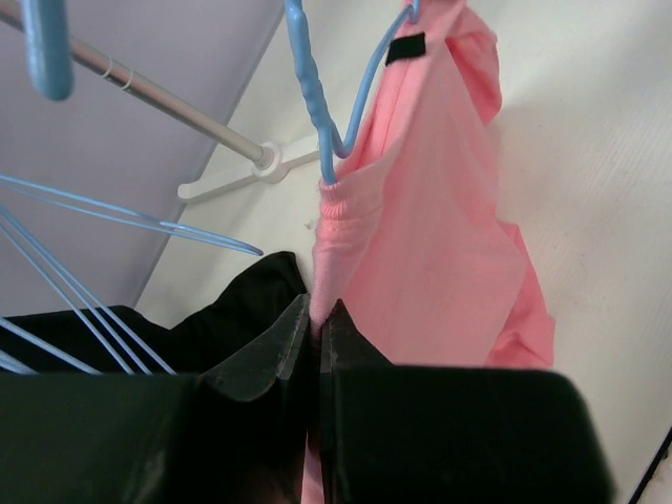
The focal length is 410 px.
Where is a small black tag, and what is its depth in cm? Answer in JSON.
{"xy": [404, 47], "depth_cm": 21.1}
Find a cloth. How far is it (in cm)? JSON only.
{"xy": [211, 335], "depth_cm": 61.3}
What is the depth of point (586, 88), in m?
0.44
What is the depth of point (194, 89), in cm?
67.5
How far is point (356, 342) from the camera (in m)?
0.10
